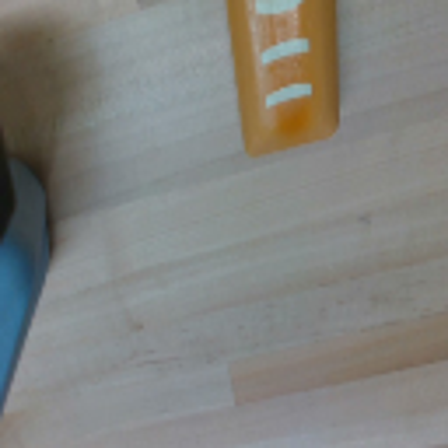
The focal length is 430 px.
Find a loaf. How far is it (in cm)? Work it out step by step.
Pixel: (285, 71)
Edges: (237, 79), (338, 70)
Apparent size = sqrt((338 - 237)**2 + (79 - 70)**2) = 101 px
Actual size ~ 4.5 cm
Depth = focal length * actual size / apparent size = 430 * 4.5 / 101 = 19.2 cm
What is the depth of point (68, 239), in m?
0.254
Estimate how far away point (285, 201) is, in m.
0.246
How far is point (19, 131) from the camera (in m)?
0.225
